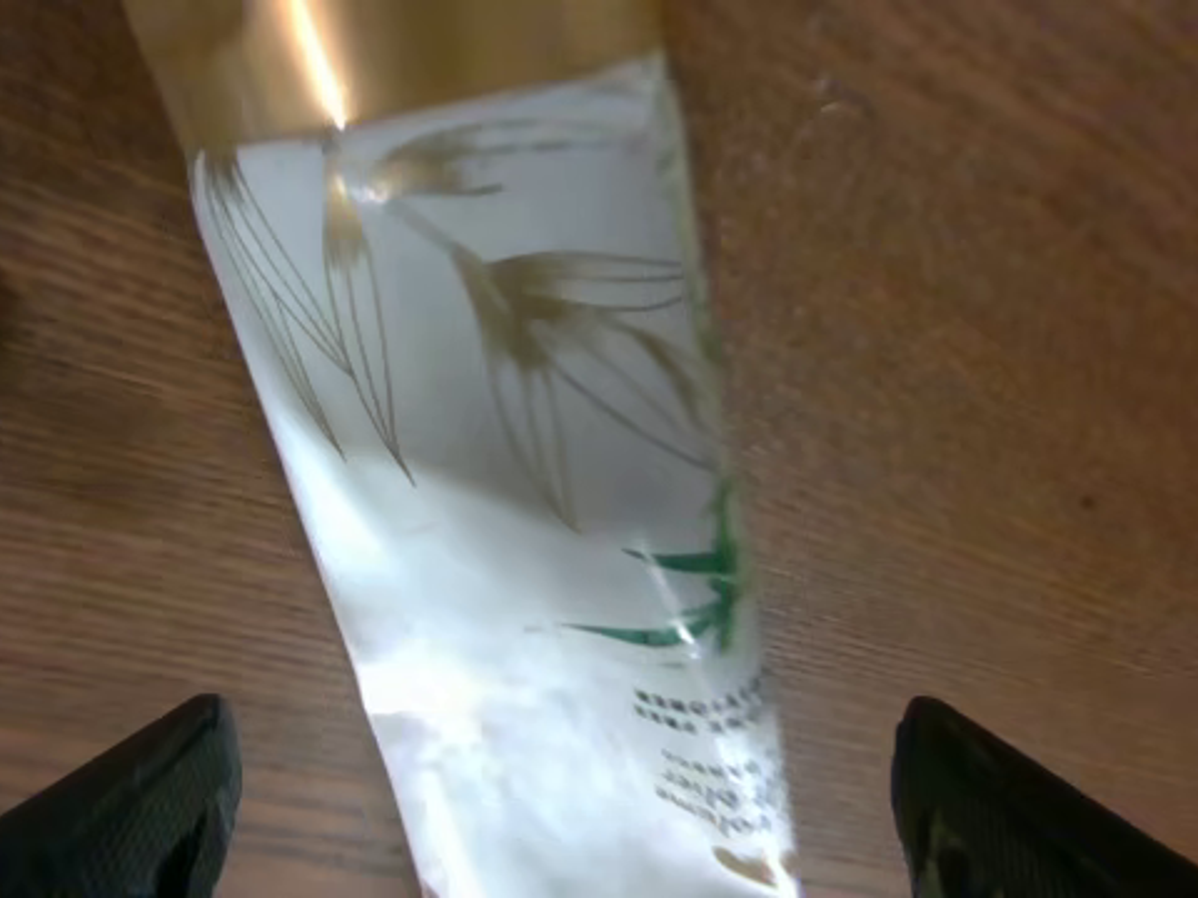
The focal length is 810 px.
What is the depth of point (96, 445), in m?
0.106
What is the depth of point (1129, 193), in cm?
14.6
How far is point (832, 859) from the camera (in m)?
0.177
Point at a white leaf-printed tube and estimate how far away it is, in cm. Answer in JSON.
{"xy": [430, 138], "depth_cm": 10.0}
